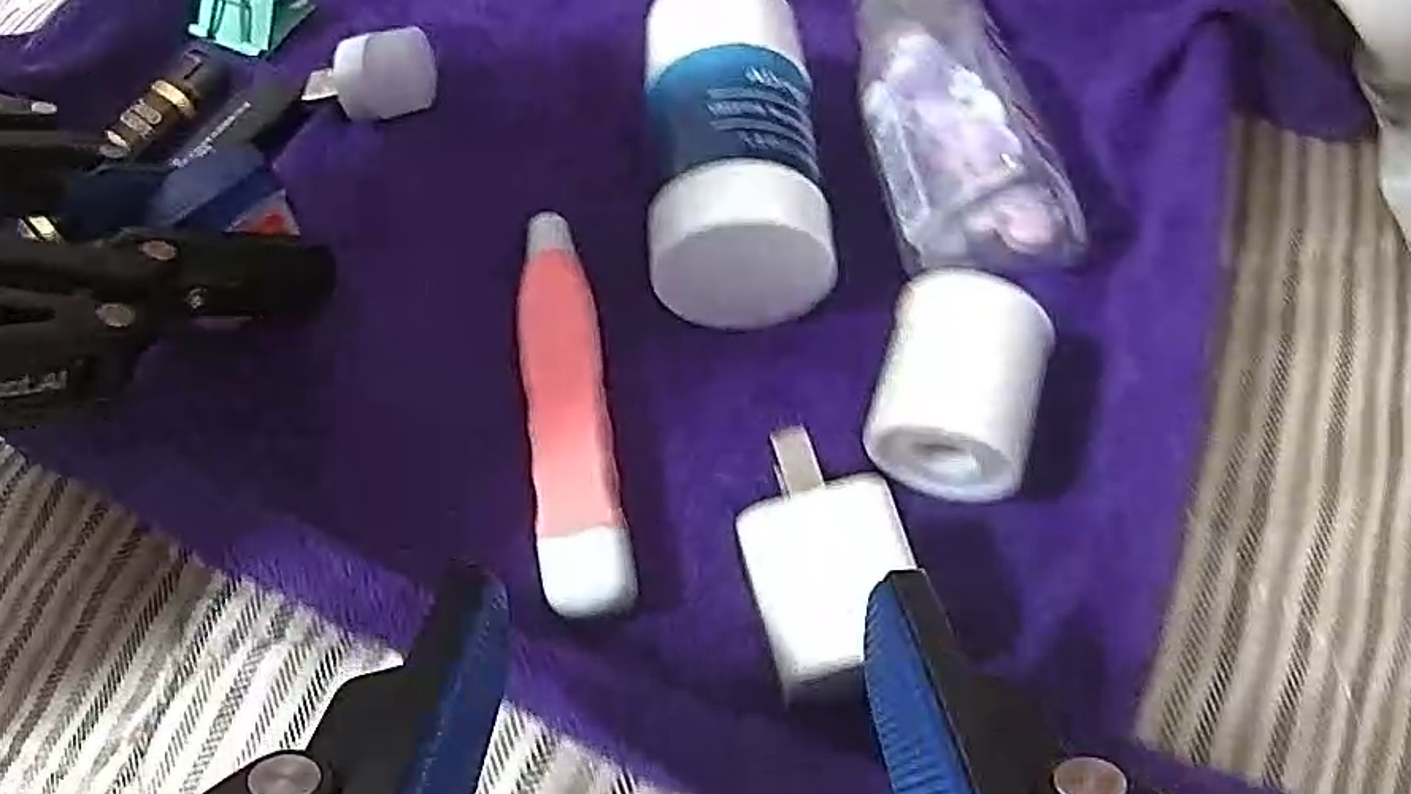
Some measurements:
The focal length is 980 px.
Question: Quick check: is the small white cylinder narrow enough for fingers that open to 70 mm?
Answer: Yes

Question: Assuming the white wall charger stays put, should the small white cylinder be carried down or up in the picture to reach it?
Answer: Down

Question: Camera stays still; the small white cylinder moves. Right or left to be horizontally centred?
Answer: Left

